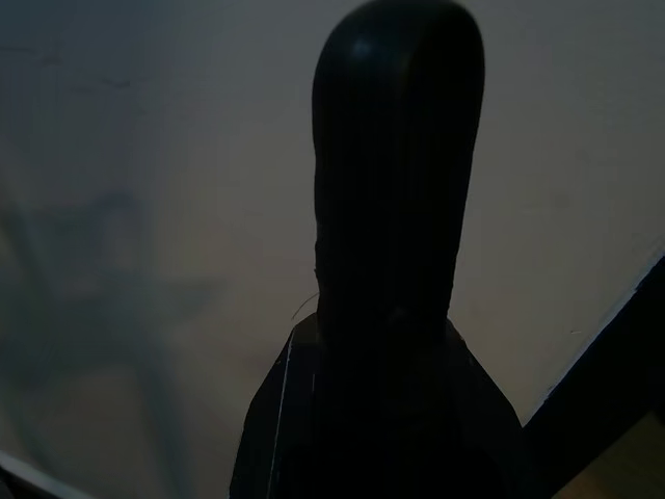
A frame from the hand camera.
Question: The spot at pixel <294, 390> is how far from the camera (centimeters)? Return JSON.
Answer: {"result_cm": 7.1}

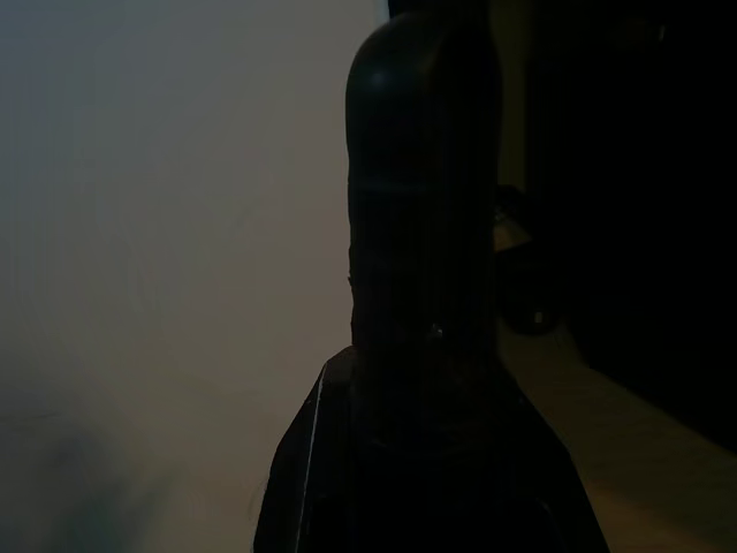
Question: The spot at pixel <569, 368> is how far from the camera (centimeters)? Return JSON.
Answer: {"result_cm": 89.2}

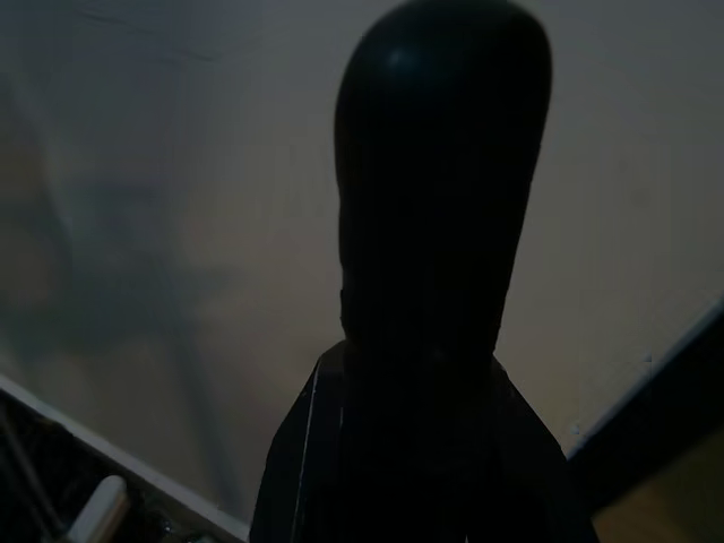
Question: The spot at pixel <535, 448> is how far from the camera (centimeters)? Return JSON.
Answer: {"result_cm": 7.2}

